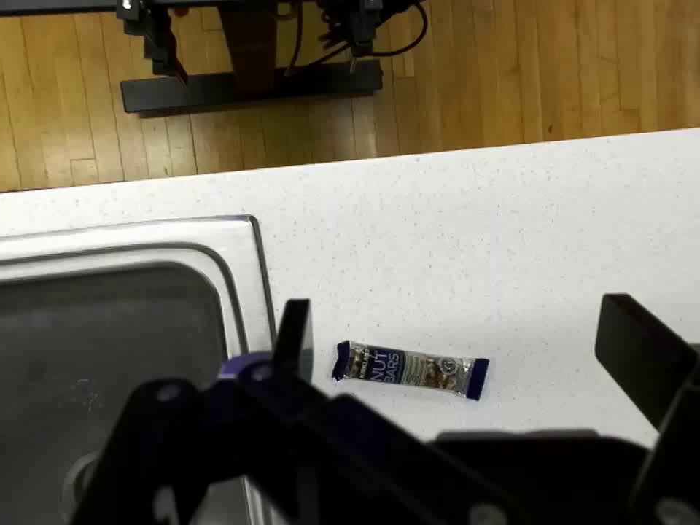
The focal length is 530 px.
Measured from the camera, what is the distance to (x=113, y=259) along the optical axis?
1.674ft

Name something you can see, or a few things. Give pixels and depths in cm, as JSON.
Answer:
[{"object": "bar", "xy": [410, 369], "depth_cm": 54.3}]

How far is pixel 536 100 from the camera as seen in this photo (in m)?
1.438

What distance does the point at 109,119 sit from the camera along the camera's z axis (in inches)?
51.52

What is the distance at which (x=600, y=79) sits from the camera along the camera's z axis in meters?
1.455

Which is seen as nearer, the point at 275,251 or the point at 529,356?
the point at 275,251

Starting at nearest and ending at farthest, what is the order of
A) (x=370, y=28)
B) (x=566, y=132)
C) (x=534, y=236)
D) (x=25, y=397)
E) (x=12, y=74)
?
(x=370, y=28)
(x=534, y=236)
(x=25, y=397)
(x=12, y=74)
(x=566, y=132)

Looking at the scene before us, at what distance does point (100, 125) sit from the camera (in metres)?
1.307

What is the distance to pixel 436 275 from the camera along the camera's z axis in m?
0.556

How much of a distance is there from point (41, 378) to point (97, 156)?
83.0 cm

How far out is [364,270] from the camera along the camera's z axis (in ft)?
1.786

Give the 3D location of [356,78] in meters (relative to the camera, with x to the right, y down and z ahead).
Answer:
(0.016, -0.457, 1.315)

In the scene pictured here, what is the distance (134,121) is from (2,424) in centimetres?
88.0

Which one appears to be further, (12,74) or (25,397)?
(12,74)

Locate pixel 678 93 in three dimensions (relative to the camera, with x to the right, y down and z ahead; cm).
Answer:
(92.8, -47.7, 149.0)

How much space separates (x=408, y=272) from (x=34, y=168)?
1.139m

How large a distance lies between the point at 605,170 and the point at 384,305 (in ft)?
0.922

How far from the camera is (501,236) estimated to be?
1.844 feet
